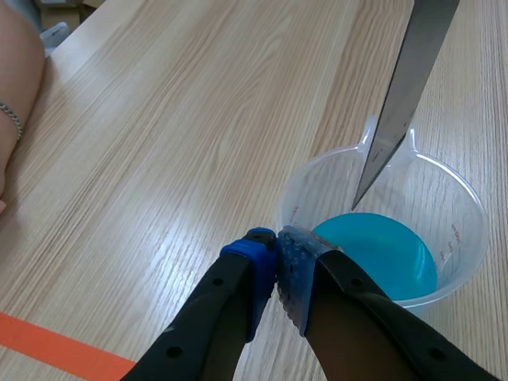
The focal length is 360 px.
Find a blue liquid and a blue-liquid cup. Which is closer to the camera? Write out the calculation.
Blue liquid: at (389, 252), depth: about 22.9 cm
Blue-liquid cup: at (417, 192), depth: about 19.7 cm
Compare the depths: 19.7 < 22.9
Closer to the camera: blue-liquid cup
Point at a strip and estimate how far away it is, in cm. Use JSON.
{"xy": [71, 355], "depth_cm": 24.3}
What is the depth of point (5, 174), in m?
0.362
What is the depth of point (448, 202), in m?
0.180
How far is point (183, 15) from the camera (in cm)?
49.9
